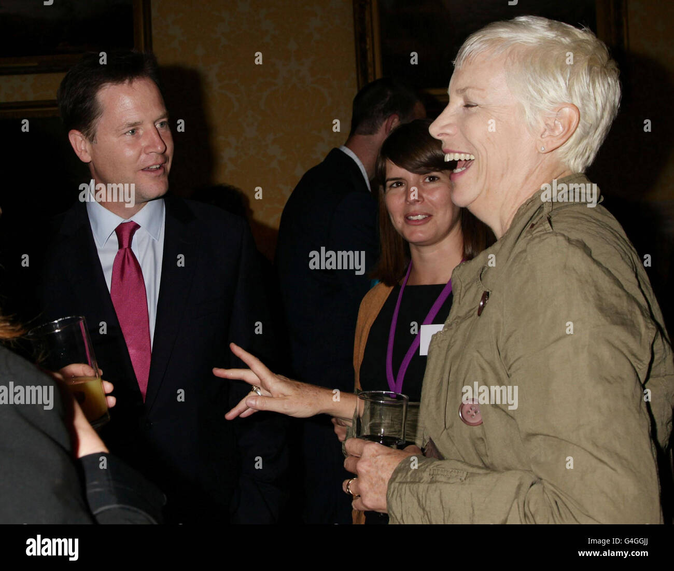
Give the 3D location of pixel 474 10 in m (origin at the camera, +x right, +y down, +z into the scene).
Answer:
(0.97, -1.94, 4.56)

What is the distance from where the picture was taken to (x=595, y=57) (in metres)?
1.25

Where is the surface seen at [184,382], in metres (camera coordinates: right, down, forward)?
(-0.47, 0.30, 1.97)

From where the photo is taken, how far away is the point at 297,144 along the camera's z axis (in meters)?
4.69

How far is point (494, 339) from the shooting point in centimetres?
112

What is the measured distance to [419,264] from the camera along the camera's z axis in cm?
241

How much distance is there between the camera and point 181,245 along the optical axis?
2.08 meters

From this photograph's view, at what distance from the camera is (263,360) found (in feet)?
6.96

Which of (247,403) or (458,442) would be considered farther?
(247,403)

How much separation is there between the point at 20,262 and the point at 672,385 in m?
1.92

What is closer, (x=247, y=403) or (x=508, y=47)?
(x=508, y=47)

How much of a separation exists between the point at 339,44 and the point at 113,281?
323 centimetres

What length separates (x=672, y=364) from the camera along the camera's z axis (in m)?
1.16

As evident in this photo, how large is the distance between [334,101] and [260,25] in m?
0.76

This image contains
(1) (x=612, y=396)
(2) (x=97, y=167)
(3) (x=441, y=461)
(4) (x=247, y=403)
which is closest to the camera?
(1) (x=612, y=396)

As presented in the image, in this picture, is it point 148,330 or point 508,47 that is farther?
point 148,330

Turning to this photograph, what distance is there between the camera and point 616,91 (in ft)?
4.23

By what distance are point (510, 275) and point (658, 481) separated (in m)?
0.38

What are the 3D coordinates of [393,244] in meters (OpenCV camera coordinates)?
(0.22, -0.16, 2.54)

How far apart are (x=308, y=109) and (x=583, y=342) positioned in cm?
402

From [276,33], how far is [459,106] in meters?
3.61

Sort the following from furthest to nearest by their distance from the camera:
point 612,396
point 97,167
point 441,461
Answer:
1. point 97,167
2. point 441,461
3. point 612,396

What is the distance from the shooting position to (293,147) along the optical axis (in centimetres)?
469
